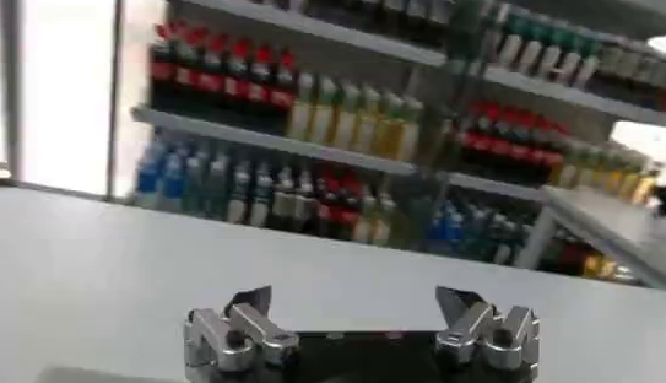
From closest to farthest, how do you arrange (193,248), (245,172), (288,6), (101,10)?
(193,248), (288,6), (245,172), (101,10)

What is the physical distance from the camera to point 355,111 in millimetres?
1290

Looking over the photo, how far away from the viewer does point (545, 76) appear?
4.450ft

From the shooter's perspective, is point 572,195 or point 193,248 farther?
point 572,195

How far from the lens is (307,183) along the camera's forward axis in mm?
1371

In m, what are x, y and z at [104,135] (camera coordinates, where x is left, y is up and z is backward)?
(1.034, 0.252, -1.824)

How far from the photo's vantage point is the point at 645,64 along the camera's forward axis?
1.38 meters

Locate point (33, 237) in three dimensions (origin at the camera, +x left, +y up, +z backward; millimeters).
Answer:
(306, -47, -410)

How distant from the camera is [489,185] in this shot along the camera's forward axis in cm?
138.8

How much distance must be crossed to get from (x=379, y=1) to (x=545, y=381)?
1.11 m

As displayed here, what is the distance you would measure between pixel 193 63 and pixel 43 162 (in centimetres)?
114.8

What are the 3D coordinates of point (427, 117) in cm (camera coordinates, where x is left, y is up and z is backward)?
(-30.7, 24.0, -131.7)

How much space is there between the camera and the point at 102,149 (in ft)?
6.05

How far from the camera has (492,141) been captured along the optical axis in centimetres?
138.4

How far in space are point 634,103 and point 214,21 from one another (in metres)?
1.55

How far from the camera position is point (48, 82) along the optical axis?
1.72 meters

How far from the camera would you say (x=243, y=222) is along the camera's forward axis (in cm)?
136.5

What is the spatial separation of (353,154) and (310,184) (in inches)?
7.26

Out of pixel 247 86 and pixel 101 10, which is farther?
pixel 101 10

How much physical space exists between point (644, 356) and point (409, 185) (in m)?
0.93

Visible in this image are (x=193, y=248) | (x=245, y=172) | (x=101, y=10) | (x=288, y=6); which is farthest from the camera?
(x=101, y=10)

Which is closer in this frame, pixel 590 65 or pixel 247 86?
pixel 247 86

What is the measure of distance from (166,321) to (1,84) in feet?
6.19
